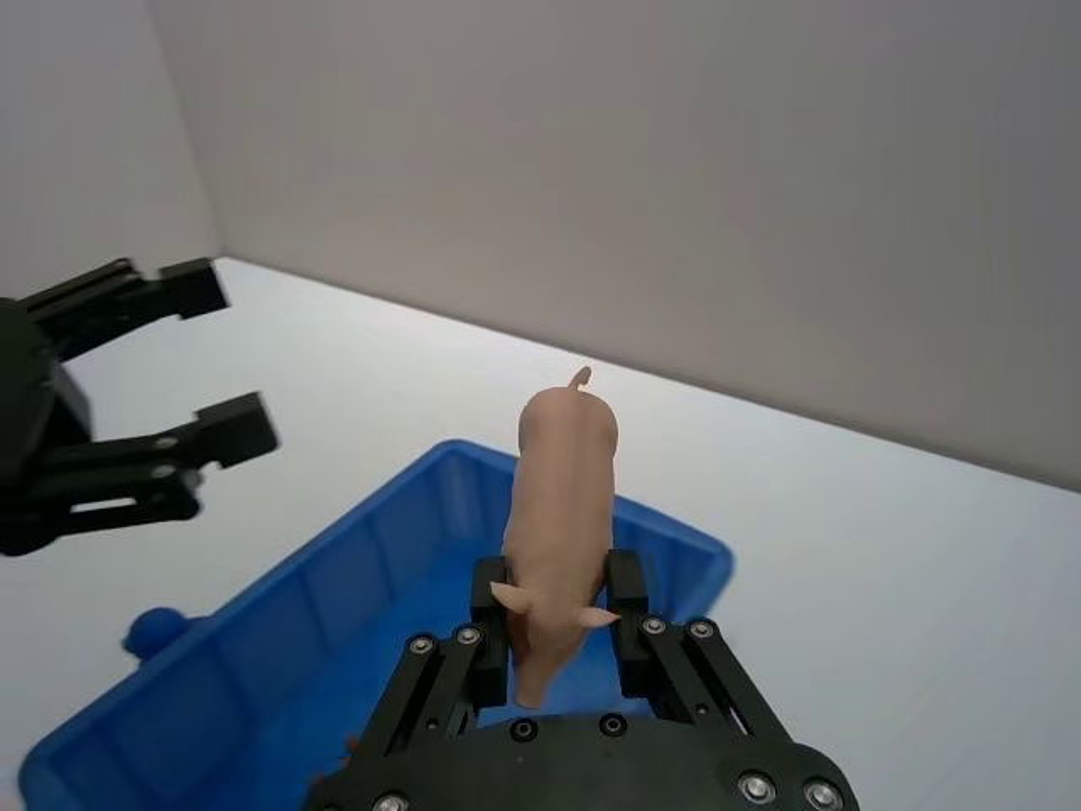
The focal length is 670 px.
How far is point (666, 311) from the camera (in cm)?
54.3
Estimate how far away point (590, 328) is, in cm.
59.5
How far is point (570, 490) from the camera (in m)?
0.175
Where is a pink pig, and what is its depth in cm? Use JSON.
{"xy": [558, 539], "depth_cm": 16.8}
